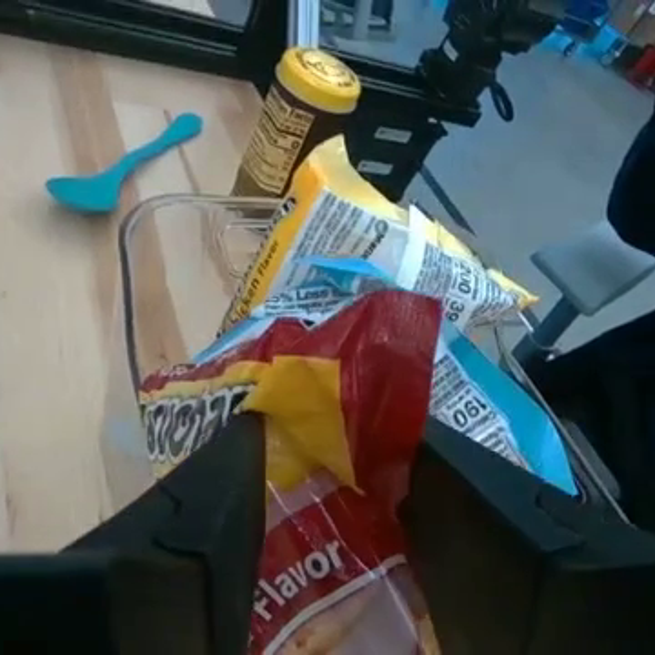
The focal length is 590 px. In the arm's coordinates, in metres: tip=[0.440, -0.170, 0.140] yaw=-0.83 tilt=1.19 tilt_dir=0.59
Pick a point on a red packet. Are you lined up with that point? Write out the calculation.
Red packet: pixel (335, 390)
Where the gripper would land, going straight down: (338, 435)
Offset right in the picture ≈ -0.008 m
Offset up in the picture ≈ -0.005 m, ignoring height (the point only appears above the landing spot because of the viewpoint)
Picture right, in the arm's axes = (cos(yaw), sin(yaw)) = (cos(-0.83), sin(-0.83)) = (0.675, -0.738)
Picture up, in the arm's axes = (-sin(yaw), cos(yaw)) = (0.738, 0.675)
Move = offset right × picture right + offset up × picture up = -0.008 × (0.675, -0.738) + (-0.005) × (0.738, 0.675) = (-0.009, 0.003) m
Target = tip + move = (0.440, -0.170) + (-0.009, 0.003) = (0.431, -0.167) m
Length of the move = √((-0.009)² + 0.003²) = 0.009 m
Lined up (within 0.02 m)? 0.009 < 0.02, so yes
